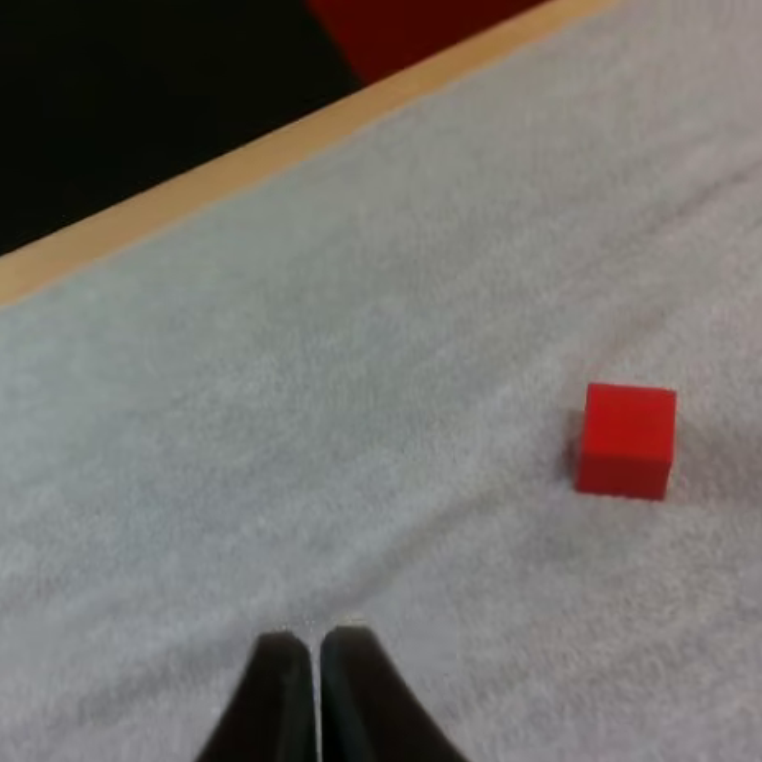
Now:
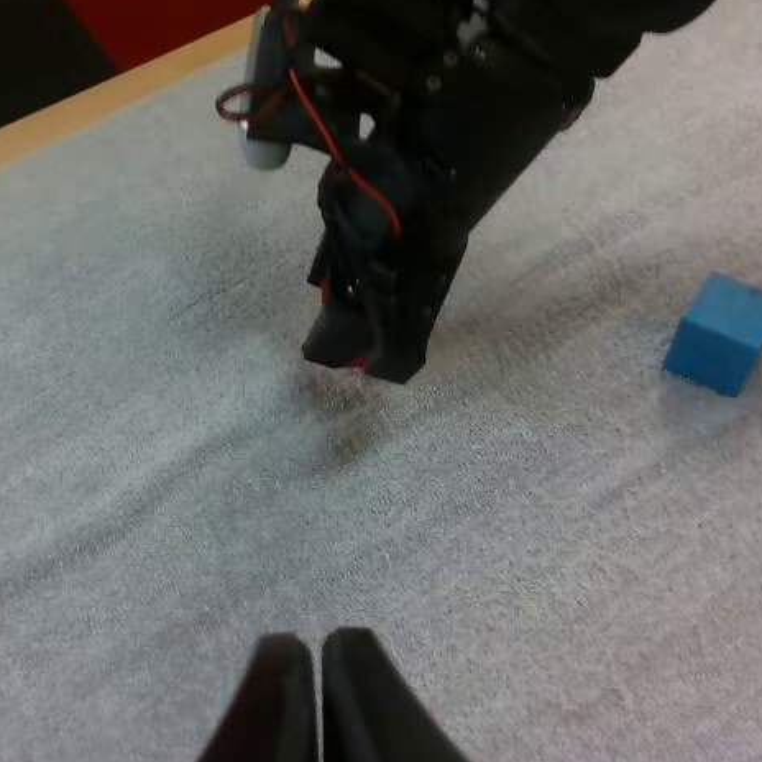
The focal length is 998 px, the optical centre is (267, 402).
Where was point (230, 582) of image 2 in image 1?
[475, 671]
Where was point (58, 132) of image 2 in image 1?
[298, 152]
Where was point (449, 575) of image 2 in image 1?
[731, 692]
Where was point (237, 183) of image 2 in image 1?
[488, 212]
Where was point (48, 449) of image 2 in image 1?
[281, 499]
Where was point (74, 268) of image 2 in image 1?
[312, 302]
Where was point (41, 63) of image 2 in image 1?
[277, 68]
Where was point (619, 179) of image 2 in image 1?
out of view
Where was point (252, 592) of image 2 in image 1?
[499, 685]
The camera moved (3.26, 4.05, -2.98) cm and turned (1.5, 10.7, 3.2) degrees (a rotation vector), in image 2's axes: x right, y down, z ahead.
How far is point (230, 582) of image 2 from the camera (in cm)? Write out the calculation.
Match in image 1: (475, 671)
Lens distortion: small
Without the rotation = (475, 671) rotated by (-1.5, -10.7, -3.2) degrees = (302, 686)
Shift in y = 686 - 582 = 104 px
Pixels from centre = 686 - 402 = 284 px
Depth = (focal length * move down - pixels from centre * move ahead) / shift = (998 * 4.05 - 284 * (-2.98)) / 104 = (4041.9 - (-846.32)) / 104 = 4888.22 / 104 = 47.0 cm
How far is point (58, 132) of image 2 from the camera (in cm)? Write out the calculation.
Match in image 1: (298, 152)
Lens distortion: small
Without the rotation = (298, 152) rotated by (-1.5, -10.7, -3.2) degrees = (97, 180)
Shift in y = 180 - 132 = 48 px
Pixels from centre = 180 - 402 = -222 px
Depth = (focal length * move down - pixels from centre * move ahead) / shift = (998 * 4.05 - (-222) * (-2.98)) / 48 = (4041.9 - 661.56) / 48 = 3380.34 / 48 = 70.4 cm
